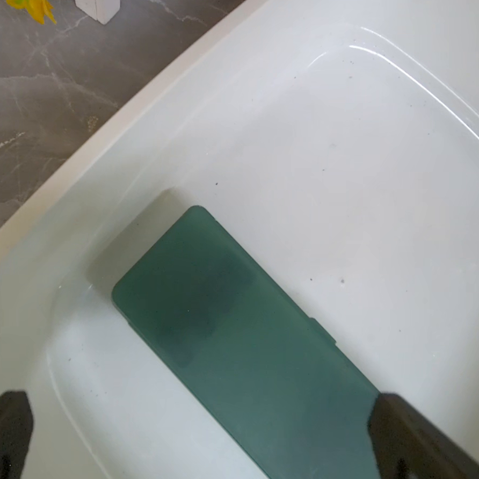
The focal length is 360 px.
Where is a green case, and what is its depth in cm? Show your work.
Position in the image: (253, 356)
Edge pixels: (227, 431), (331, 337)
Size in pixels = sqrt((331 - 227)**2 + (431 - 337)**2) = 140 px
Real size ~ 7.3 cm
Depth = focal length * real size / size in pixels = 360 * 7.3 / 140 = 18.8 cm
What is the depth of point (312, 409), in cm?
18.8
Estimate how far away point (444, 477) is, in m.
0.06
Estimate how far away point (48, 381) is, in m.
0.19
